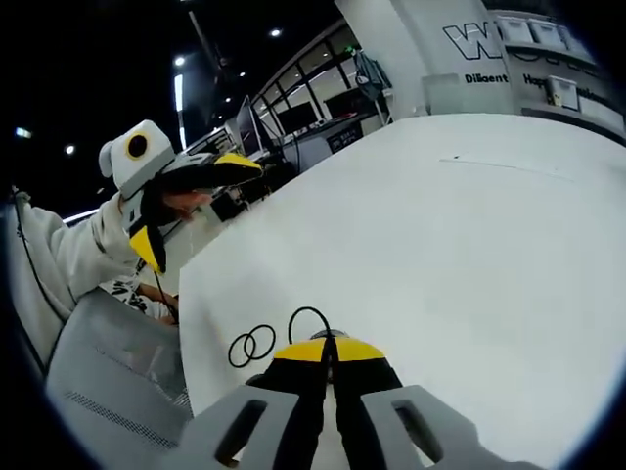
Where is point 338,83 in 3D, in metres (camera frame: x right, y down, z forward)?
(0.290, -2.756, 2.886)

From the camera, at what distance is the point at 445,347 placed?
118 mm

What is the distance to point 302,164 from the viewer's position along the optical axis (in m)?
2.14

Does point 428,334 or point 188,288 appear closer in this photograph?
point 428,334

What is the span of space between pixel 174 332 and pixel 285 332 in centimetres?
24.1

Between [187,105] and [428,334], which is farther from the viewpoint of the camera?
[187,105]

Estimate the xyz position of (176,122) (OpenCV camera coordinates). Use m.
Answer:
(-3.094, -2.496, 3.059)

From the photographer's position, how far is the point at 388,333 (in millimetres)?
151

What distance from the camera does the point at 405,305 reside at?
16.5 centimetres

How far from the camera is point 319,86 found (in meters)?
3.17

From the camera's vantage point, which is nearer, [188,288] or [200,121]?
[188,288]

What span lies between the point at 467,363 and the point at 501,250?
4.70 inches

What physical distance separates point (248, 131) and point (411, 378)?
0.89 metres

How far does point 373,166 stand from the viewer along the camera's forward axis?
0.46m

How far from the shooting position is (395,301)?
0.17 metres

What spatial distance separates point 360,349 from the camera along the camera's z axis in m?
0.09

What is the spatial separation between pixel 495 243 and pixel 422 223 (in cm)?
9.7
